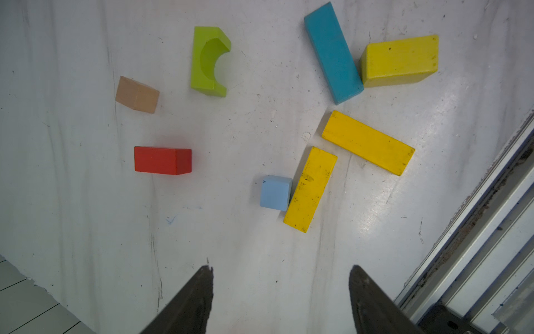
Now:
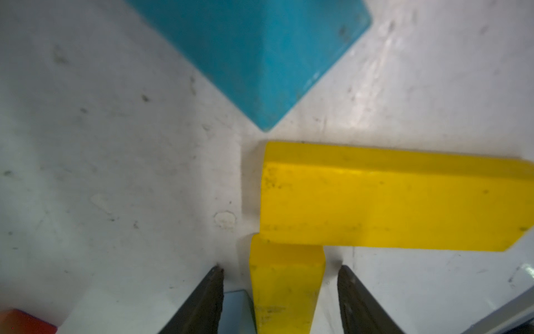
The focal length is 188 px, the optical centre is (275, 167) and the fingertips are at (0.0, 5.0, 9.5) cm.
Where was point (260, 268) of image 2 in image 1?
[313, 148]
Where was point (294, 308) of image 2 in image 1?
[315, 180]
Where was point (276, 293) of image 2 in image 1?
[312, 166]
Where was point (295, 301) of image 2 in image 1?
[317, 175]
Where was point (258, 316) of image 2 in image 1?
[299, 182]
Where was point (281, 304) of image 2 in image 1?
[313, 176]
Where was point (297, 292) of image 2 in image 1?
[322, 169]
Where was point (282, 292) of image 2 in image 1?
[317, 167]
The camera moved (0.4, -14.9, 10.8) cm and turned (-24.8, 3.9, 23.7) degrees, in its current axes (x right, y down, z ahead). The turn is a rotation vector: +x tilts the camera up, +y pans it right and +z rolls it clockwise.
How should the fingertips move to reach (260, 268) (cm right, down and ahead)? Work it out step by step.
In image 1: (313, 148)
Lens distortion: small
With the camera's turn undone = (313, 148) rotated by (24.8, -3.9, -23.7) degrees = (274, 45)
Parallax in y = 45 - 268 = -223 px
Pixels from centre = 45 - 167 = -122 px
Depth = (focal length * move down - pixels from centre * move ahead) / parallax = (188 * (-14.9) - (-122) * 10.8) / (-223) = (-2801.2 - (-1317.6)) / (-223) = -1483.6 / (-223) = 6.7 cm
Right of the camera ~ -0.5 cm
Down from the camera ~ 3.4 cm
Offset = (right, down, depth) - fingertips = (-0.5, 3.4, 6.7) - (0.0, 5.0, 9.5) = (-0.5, -1.6, -2.8) cm
Would closing now pinch that exact spot? no
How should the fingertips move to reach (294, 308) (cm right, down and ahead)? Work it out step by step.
In image 1: (315, 180)
Lens distortion: small
With the camera's turn undone = (315, 180) rotated by (24.8, -3.9, -23.7) degrees = (289, 82)
Parallax in y = 82 - 308 = -226 px
Pixels from centre = 82 - 167 = -85 px
Depth = (focal length * move down - pixels from centre * move ahead) / parallax = (188 * (-14.9) - (-85) * 10.8) / (-226) = (-2801.2 - (-918)) / (-226) = -1883.2 / (-226) = 8.3 cm
Right of the camera ~ 0.8 cm
Down from the camera ~ 5.9 cm
Offset = (right, down, depth) - fingertips = (0.8, 5.9, 8.3) - (0.0, 5.0, 9.5) = (0.8, 0.9, -1.2) cm
Would closing now pinch that exact spot? yes
